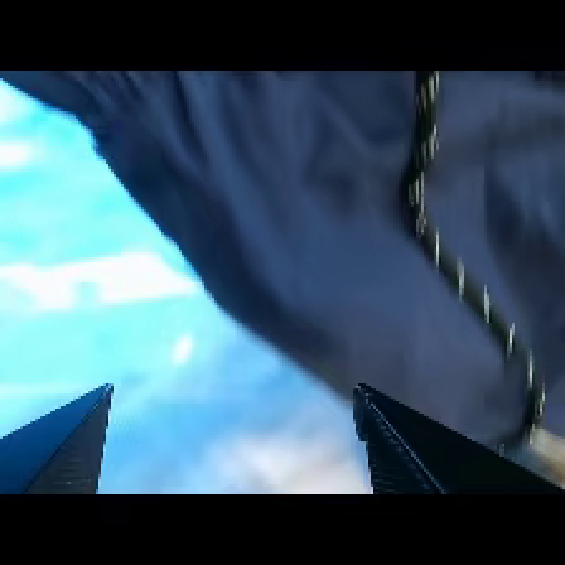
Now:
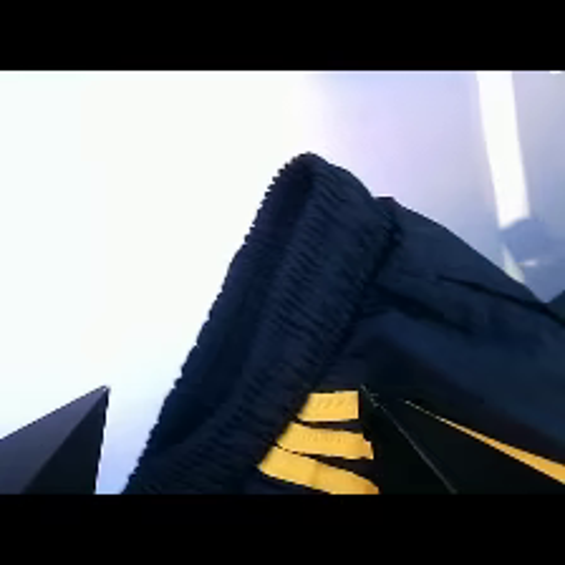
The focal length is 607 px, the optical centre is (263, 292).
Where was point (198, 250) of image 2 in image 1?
out of view
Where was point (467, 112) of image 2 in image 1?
out of view
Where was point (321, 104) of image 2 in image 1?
out of view
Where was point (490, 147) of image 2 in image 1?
out of view
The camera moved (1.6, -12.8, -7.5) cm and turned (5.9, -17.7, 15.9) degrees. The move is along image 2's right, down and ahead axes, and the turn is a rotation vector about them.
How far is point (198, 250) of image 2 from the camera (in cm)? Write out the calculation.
Match in image 1: out of view, so can't triangulate
Depth ≈ 22.4 cm
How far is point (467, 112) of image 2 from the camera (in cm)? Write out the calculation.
Match in image 1: out of view, so can't triangulate
Depth ≈ 25.2 cm
